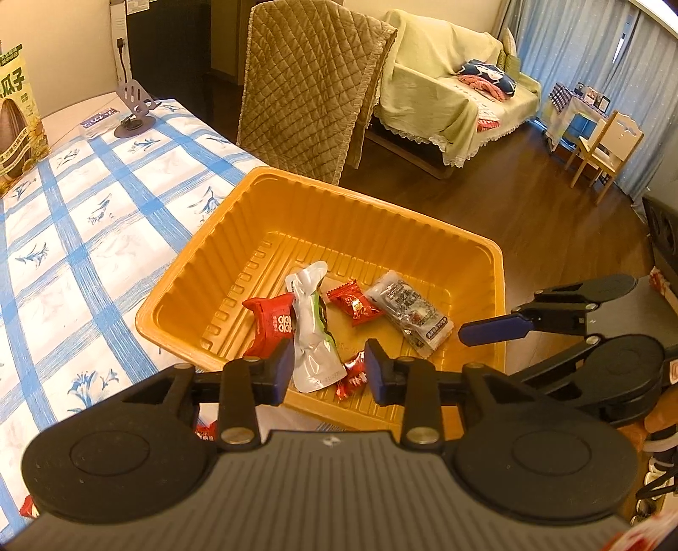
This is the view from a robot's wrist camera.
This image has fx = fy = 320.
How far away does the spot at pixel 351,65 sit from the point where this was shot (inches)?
24.9 in
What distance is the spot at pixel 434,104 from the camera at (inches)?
59.2 in
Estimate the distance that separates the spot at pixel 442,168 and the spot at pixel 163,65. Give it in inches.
62.2 in
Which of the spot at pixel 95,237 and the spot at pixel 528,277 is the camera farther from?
The spot at pixel 528,277
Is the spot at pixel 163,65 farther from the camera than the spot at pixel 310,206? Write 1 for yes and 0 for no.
1
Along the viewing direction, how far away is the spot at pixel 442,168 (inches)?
69.4 in
